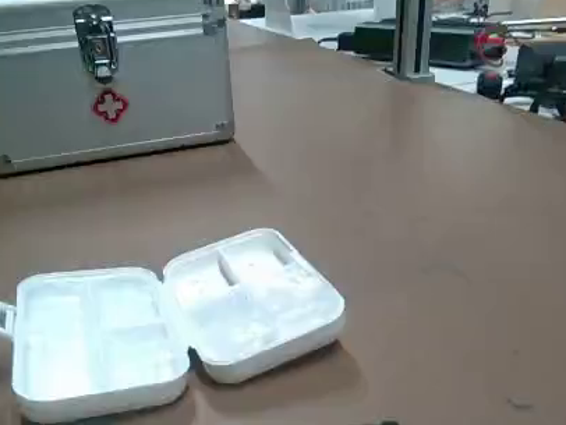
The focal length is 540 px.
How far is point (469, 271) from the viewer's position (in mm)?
331

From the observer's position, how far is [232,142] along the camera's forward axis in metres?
0.590

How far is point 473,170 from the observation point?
1.587ft

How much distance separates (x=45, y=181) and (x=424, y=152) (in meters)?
0.363

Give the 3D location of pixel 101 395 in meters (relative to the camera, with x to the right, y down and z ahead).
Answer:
(-0.075, 0.075, 0.214)

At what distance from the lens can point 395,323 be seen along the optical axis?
11.19 inches

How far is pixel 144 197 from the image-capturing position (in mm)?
460

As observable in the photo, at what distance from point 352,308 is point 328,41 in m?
1.031

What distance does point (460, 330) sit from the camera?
276 millimetres

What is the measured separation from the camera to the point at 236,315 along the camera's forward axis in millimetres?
267

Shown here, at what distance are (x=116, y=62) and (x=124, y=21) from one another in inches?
1.42

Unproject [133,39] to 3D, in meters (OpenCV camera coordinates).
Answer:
(-0.139, -0.159, 0.511)

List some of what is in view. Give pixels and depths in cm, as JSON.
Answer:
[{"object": "medicine box", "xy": [172, 323], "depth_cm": 26.8}, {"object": "silver case", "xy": [94, 66], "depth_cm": 50.2}]

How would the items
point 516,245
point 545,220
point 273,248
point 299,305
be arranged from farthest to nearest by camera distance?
point 545,220 → point 516,245 → point 273,248 → point 299,305

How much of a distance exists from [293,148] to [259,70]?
1.437 ft

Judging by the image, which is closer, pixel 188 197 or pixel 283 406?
pixel 283 406

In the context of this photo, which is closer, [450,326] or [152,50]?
[450,326]

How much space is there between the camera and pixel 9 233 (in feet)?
1.336
